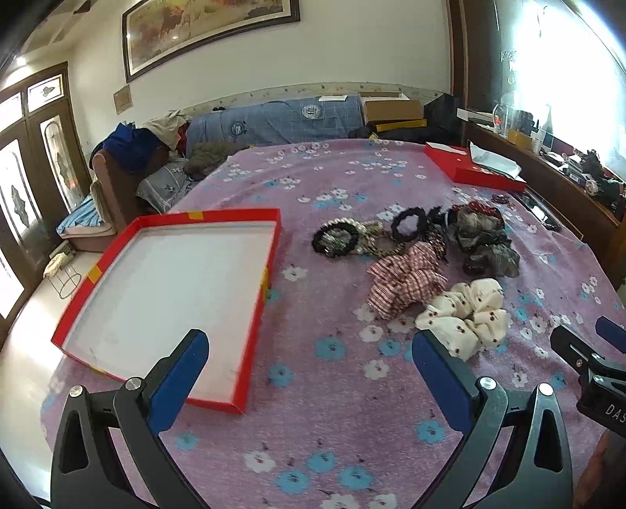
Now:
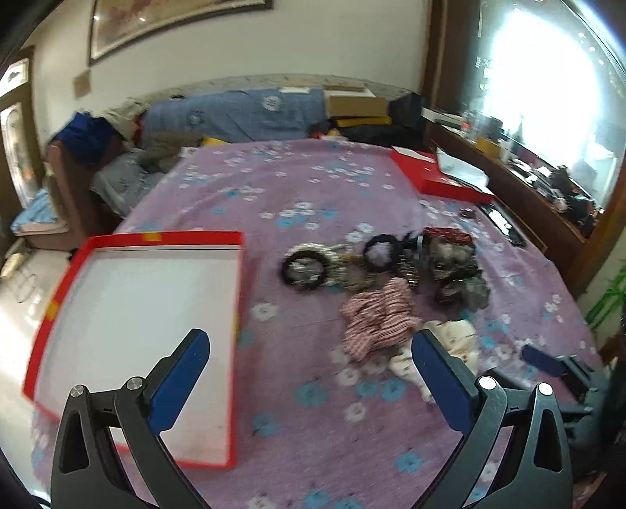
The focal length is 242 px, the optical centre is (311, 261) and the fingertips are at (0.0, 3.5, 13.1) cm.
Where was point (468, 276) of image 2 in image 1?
[496, 243]
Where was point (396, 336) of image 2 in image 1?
[422, 291]
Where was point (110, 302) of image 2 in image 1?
[149, 269]
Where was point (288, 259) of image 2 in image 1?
[319, 231]
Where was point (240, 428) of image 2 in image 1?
[255, 376]
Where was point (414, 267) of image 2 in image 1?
[441, 236]
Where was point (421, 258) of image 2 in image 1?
[449, 230]
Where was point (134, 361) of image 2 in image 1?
[162, 322]
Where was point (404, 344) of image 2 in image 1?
[429, 302]
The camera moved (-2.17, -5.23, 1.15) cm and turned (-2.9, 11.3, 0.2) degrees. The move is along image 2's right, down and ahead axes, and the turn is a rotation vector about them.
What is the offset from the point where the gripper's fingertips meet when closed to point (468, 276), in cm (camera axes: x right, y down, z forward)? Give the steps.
Match in image 1: (496, 243)
Lens distortion: too large to triangulate
Estimated depth: about 25.0 cm
Right of the camera: about 19.1 cm
Down from the camera: about 1.8 cm
Offset = (right, down, depth) - fingertips = (19.1, 1.8, 25.0) - (0.0, 3.5, 13.1) = (19.1, -1.7, 11.9) cm
Would closing now pinch that exact spot? no
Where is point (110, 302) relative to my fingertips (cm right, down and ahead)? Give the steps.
Match in image 1: (149, 269)
Lens distortion: too large to triangulate
Estimated depth: about 21.4 cm
Right of the camera: about -24.3 cm
Down from the camera: about 5.0 cm
Offset = (right, down, depth) - fingertips = (-24.3, 5.0, 21.4) - (0.0, 3.5, 13.1) = (-24.3, 1.5, 8.3) cm
Would closing now pinch that exact spot? no
